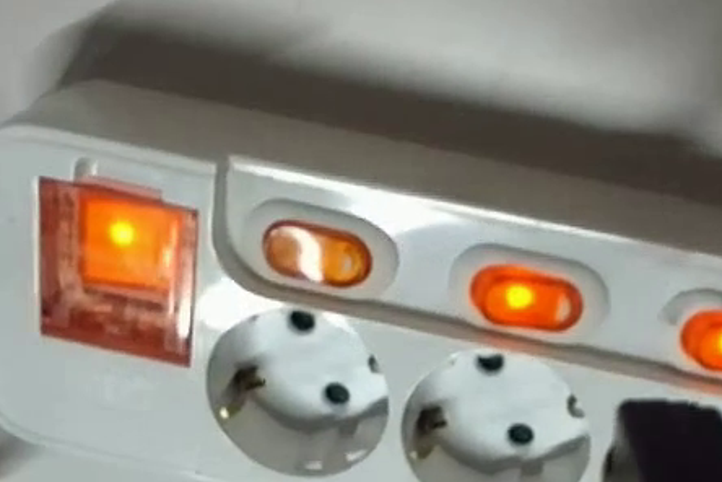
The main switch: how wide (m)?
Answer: 0.033
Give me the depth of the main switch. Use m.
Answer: 0.238
